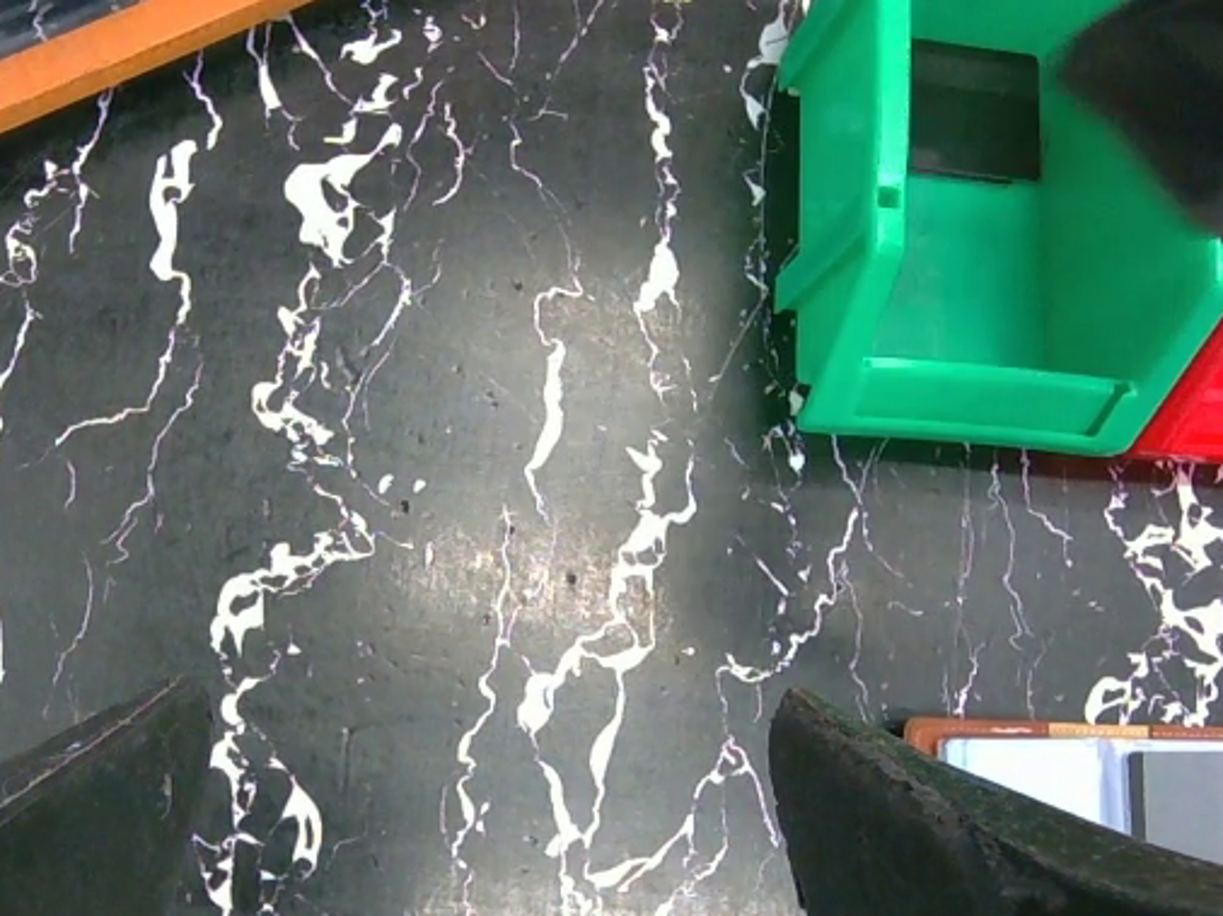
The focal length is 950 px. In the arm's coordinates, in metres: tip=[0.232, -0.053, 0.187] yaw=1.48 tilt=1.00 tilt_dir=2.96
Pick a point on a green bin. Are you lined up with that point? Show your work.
Green bin: pixel (1016, 312)
Spot straight below the gripper: (428, 704)
Offset right in the image: about 0.223 m
Offset up in the image: about 0.150 m
Image right, in the arm's axes = (cos(yaw), sin(yaw)) = (cos(1.48), sin(1.48)) = (0.091, 0.996)
Image up, in the arm's axes = (-sin(yaw), cos(yaw)) = (-0.996, 0.091)
Move = offset right * image right + offset up * image up = 0.223 * (0.091, 0.996) + 0.150 * (-0.996, 0.091) = (-0.129, 0.236) m
Goal = tip + move = (0.232, -0.053) + (-0.129, 0.236) = (0.103, 0.183) m
Distance to move = sqrt((-0.129)^2 + 0.236^2) = 0.269 m
Lined up (within 0.02 m)? 0.269 >= 0.02, so no
